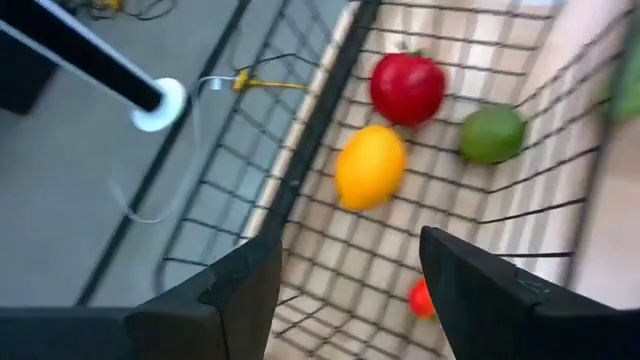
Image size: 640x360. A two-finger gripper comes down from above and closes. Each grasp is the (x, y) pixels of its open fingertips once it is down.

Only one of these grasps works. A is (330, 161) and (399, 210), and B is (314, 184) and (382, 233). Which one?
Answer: A

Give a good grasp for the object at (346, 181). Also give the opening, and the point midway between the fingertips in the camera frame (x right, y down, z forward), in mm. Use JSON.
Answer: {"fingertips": [[334, 205], [407, 142]], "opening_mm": 86, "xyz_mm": [43, -8, 291]}

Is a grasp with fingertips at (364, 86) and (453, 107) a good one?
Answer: Yes

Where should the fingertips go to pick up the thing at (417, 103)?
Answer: [[358, 103], [460, 89]]

